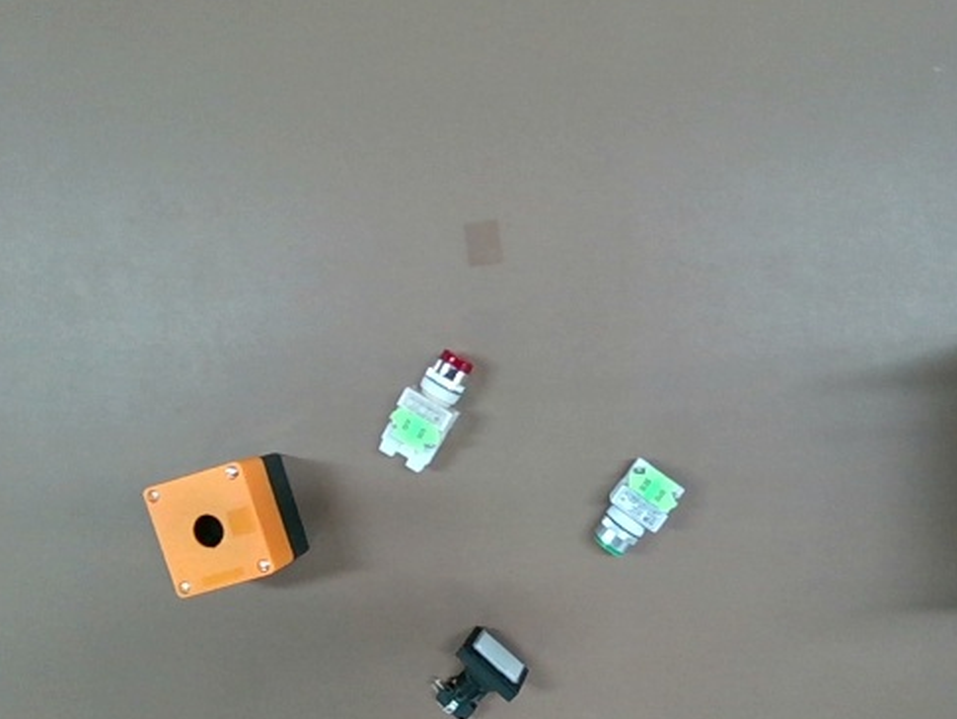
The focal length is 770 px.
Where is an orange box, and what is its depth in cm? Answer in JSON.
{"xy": [227, 522], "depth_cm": 49.5}
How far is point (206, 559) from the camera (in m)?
0.50
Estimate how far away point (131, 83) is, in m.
0.53
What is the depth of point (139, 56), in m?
0.53
